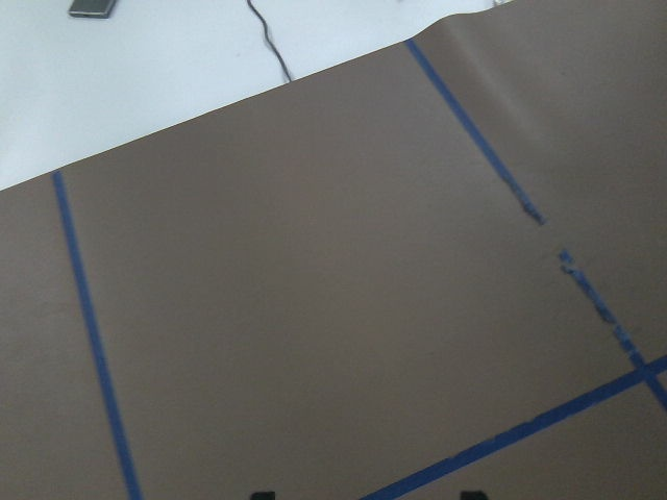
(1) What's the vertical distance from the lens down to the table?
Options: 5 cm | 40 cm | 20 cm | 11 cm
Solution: 40 cm
